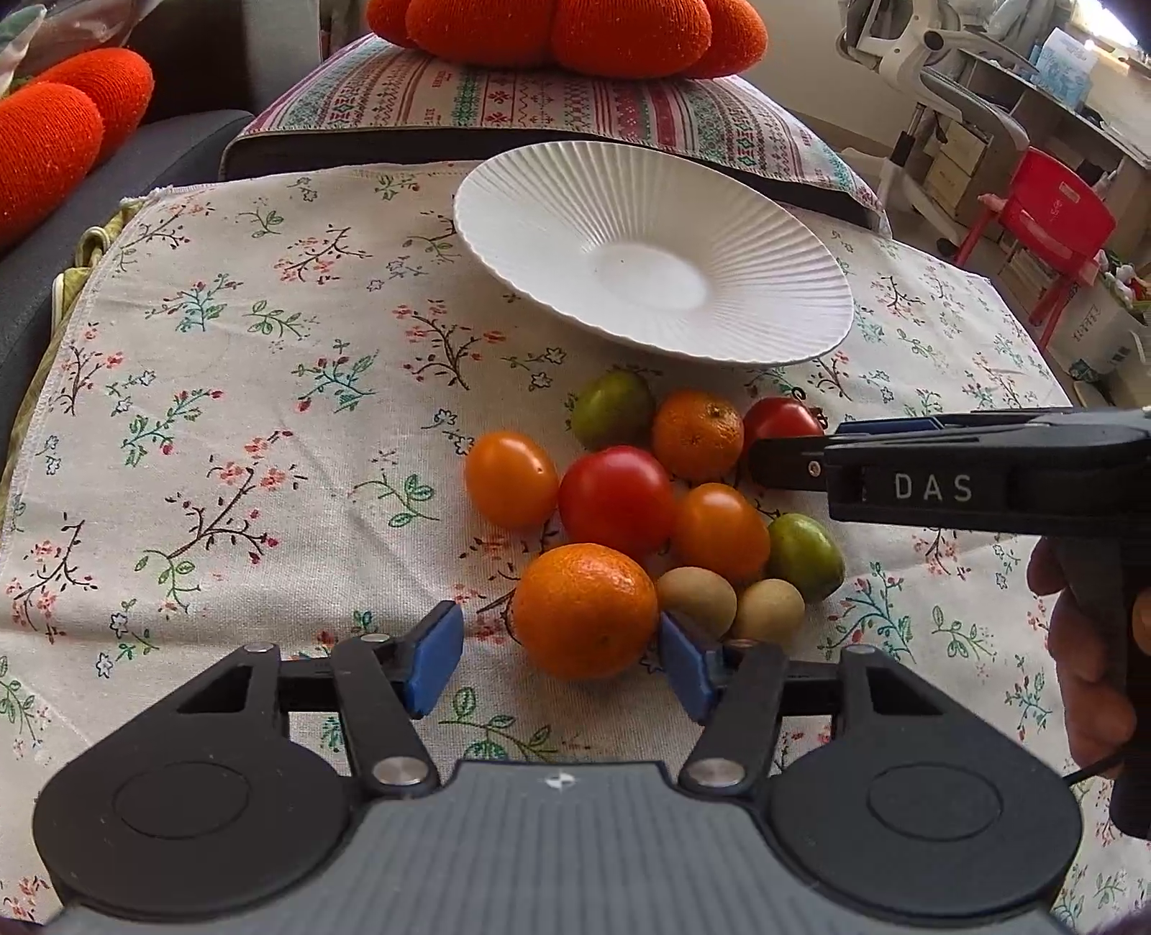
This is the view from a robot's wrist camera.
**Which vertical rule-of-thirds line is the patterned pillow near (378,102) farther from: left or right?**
right

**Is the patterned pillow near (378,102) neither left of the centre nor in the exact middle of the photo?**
no

